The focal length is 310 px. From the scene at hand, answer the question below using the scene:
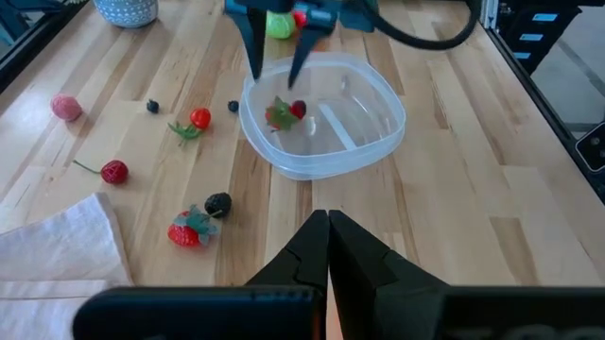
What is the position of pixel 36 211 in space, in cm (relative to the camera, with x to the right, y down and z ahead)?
(-26.5, 3.8, 29.9)

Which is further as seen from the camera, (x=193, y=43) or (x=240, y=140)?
(x=193, y=43)

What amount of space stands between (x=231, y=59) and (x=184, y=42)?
91 mm

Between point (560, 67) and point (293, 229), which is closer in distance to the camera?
point (293, 229)

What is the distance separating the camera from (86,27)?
507 millimetres

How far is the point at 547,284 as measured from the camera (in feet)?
0.90

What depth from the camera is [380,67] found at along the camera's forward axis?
0.47 metres

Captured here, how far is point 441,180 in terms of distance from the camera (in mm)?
341

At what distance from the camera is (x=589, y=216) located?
1.049ft

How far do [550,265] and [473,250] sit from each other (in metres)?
0.07

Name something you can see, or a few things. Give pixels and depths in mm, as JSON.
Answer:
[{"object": "small red leafy berry", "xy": [285, 113], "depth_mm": 371}]

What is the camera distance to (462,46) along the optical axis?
1.697 feet

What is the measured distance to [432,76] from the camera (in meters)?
0.46

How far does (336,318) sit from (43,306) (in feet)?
0.77

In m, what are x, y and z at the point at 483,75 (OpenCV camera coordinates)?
(0.276, -0.151, 0.469)

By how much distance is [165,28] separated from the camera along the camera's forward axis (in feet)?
1.69

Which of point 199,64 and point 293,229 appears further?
point 199,64

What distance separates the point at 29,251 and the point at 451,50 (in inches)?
24.03
